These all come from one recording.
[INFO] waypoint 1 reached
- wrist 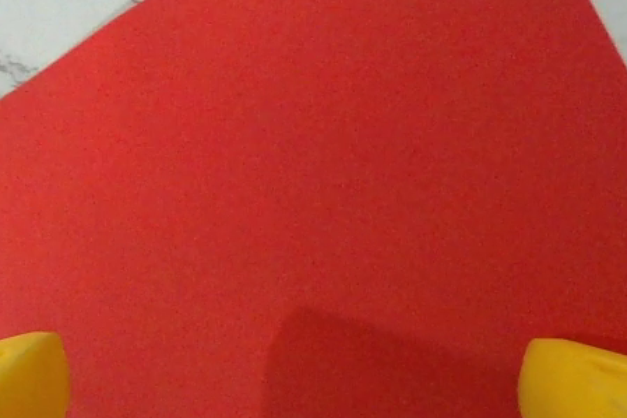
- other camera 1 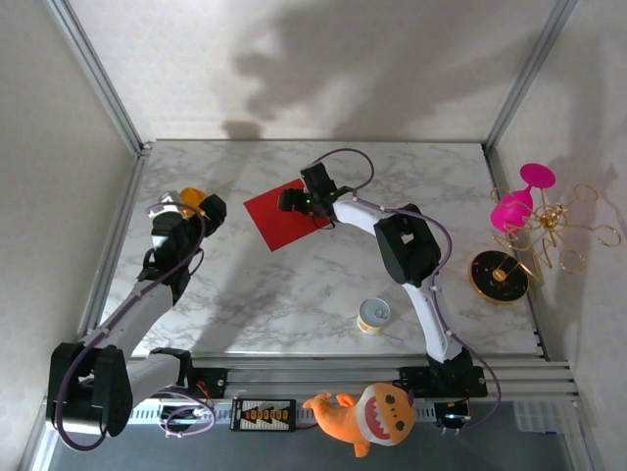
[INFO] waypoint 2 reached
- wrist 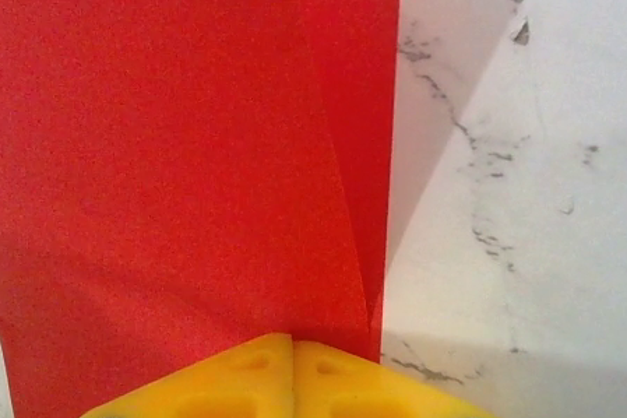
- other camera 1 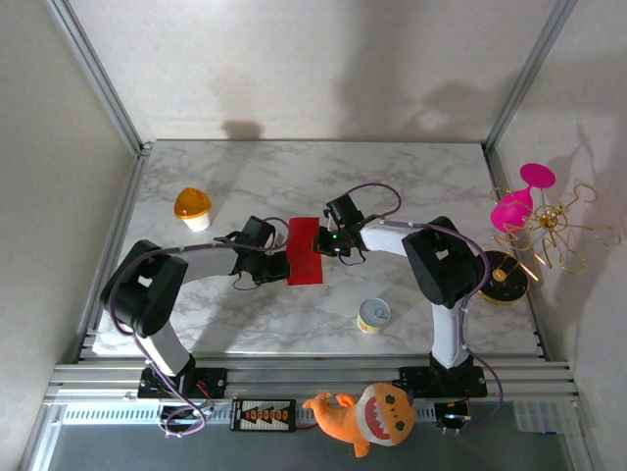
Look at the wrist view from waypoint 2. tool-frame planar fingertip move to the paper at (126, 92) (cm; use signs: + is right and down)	-3.0, -4.1
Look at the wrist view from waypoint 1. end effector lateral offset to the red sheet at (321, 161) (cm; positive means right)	0.5
